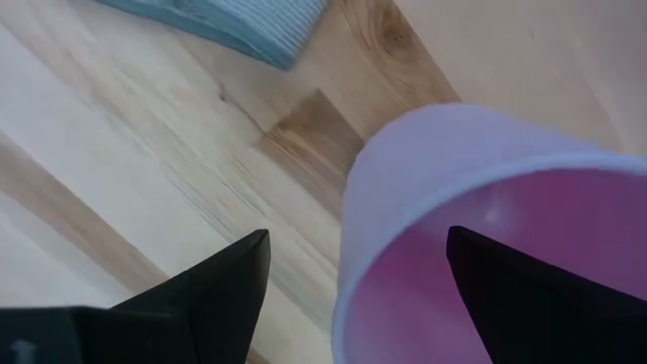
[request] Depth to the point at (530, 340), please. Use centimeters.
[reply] 6.9 centimeters.
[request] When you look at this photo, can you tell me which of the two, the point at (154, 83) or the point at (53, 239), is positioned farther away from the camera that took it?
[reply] The point at (53, 239).
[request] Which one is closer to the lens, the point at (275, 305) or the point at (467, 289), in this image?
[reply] The point at (467, 289).
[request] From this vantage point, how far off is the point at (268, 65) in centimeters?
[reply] 14.0 centimeters.
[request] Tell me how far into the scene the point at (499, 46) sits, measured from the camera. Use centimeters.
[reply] 13.2 centimeters.
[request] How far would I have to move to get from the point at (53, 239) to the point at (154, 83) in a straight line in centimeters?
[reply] 11.2 centimeters.
